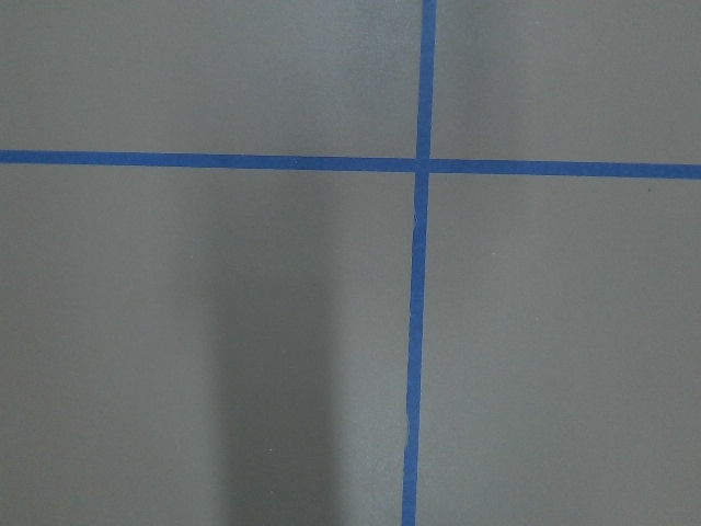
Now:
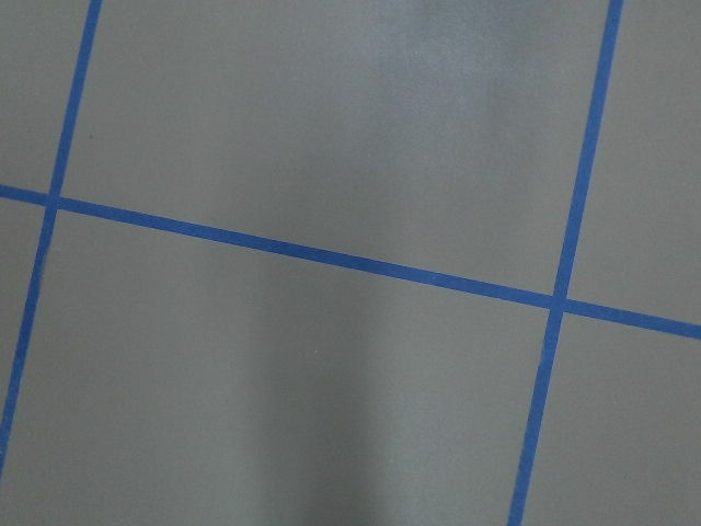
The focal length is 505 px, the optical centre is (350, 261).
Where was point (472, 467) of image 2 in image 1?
[367, 346]
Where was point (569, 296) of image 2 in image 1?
[430, 157]
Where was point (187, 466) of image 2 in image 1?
[86, 396]
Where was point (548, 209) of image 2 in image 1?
[399, 73]
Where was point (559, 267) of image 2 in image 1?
[419, 130]
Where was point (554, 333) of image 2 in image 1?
[425, 197]
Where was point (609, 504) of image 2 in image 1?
[508, 359]
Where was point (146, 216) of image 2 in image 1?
[1, 152]
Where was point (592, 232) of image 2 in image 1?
[446, 89]
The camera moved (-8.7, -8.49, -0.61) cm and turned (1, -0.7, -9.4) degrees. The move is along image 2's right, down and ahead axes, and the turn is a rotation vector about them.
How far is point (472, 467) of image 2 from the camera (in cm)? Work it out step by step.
Same point in image 1: (367, 346)
Lens distortion: small
Without the rotation = (367, 346) rotated by (-1, 0.7, 9.4) degrees = (358, 357)
Shift in x = 358 - 472 = -114 px
Pixels from centre = 358 - 350 = 8 px
Depth = (focal length · move right - pixels from centre · move ahead) / shift = (505 · (-8.7) - 8 · (-0.61)) / (-114) = (-4393.5 - (-4.88)) / (-114) = -4388.62 / (-114) = 38.5 cm
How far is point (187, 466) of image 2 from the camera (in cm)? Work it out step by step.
Same point in image 1: (86, 396)
Lens distortion: small
Without the rotation = (86, 396) rotated by (-1, 0.7, 9.4) degrees = (74, 360)
Shift in x = 74 - 187 = -113 px
Pixels from centre = 74 - 350 = -276 px
Depth = (focal length · move right - pixels from centre · move ahead) / shift = (505 · (-8.7) - (-276) · (-0.61)) / (-113) = (-4393.5 - 168.36) / (-113) = -4561.86 / (-113) = 40.4 cm
